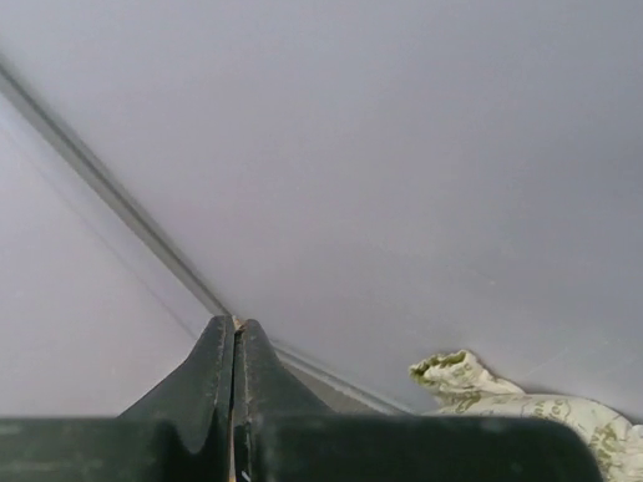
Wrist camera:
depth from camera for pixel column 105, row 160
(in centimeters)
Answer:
Around 72.5 centimeters.
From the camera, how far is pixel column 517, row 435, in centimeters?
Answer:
Around 3.5 centimeters.
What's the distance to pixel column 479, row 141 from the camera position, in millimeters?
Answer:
Around 314 millimeters.
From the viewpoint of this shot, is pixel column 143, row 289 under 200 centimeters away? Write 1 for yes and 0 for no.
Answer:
1
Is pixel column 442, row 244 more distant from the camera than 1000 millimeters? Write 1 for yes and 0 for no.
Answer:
0
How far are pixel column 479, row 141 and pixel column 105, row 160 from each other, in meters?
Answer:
Around 0.568 meters.
